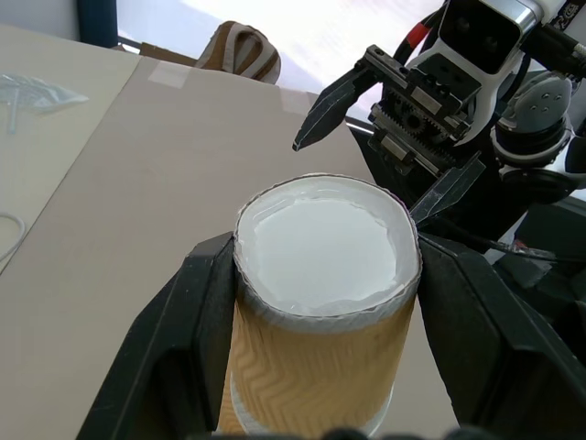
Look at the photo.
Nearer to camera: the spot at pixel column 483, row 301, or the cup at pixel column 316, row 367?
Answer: spot at pixel column 483, row 301
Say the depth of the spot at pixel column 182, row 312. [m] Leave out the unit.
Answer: 0.065
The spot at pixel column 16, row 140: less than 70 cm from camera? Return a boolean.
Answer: True
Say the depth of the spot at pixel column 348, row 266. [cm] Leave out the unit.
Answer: 9.0
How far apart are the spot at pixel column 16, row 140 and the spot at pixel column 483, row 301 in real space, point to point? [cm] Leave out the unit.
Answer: 47.4
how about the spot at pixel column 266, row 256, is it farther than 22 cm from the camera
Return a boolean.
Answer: False
